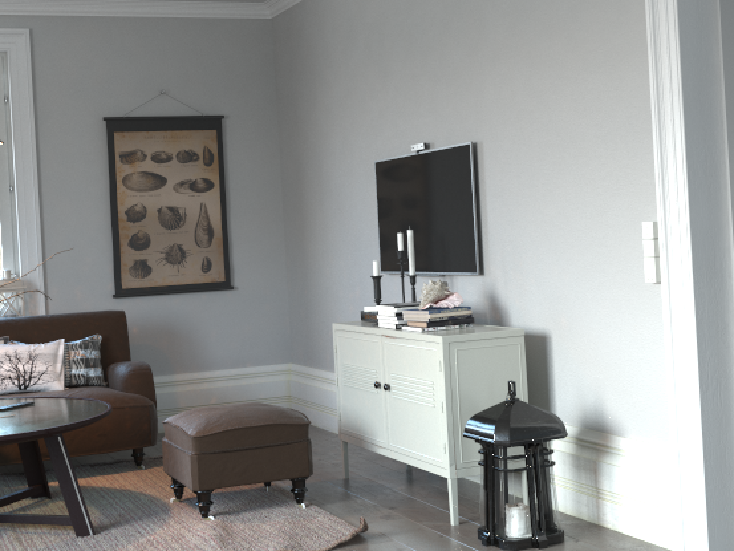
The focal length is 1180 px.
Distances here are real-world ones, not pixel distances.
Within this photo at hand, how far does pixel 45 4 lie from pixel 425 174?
9.42 feet

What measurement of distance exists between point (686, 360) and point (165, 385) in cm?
412

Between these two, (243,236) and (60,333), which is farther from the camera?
(243,236)

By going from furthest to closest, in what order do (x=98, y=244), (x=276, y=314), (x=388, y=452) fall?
(x=276, y=314), (x=98, y=244), (x=388, y=452)

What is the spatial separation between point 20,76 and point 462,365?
12.4 ft

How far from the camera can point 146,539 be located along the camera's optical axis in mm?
4694

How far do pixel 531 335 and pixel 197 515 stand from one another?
1623 millimetres

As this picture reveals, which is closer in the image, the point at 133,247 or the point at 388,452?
the point at 388,452

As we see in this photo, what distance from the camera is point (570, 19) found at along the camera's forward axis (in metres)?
4.65

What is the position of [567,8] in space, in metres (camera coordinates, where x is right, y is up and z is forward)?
(0.79, 1.06, 4.67)

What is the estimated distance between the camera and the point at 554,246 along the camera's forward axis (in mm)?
4873

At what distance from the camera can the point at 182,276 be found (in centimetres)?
750

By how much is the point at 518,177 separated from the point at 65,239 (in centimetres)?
331

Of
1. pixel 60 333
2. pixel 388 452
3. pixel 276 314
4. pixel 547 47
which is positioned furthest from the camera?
pixel 276 314

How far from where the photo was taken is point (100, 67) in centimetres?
730

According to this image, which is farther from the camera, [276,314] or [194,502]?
[276,314]

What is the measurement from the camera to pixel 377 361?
5295mm

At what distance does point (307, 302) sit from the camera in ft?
24.6

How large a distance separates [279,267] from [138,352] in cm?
109

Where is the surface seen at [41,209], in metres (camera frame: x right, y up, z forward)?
(-2.01, 0.41, 7.17)

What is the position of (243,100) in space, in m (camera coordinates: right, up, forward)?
(-0.81, 1.15, 7.69)

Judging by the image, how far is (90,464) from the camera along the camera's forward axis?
6390 millimetres

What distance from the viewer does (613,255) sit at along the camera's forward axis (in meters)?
4.51
